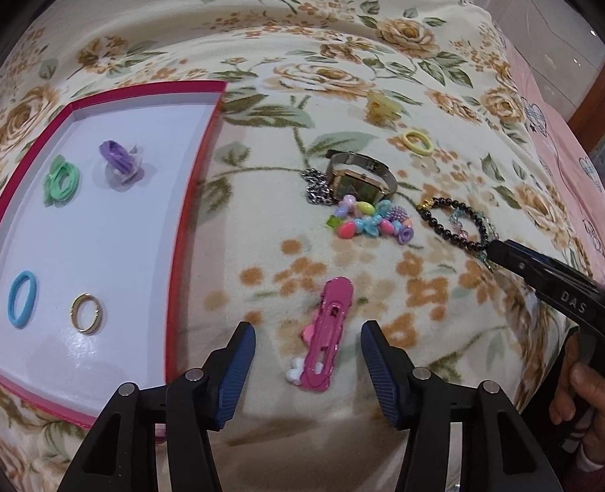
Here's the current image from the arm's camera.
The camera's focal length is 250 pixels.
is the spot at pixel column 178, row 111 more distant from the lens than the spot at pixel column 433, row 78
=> no
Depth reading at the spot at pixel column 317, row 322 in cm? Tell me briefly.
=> 12.0 cm or so.
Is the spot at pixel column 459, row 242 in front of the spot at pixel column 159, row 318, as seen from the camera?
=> no
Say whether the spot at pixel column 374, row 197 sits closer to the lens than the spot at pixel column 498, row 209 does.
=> yes
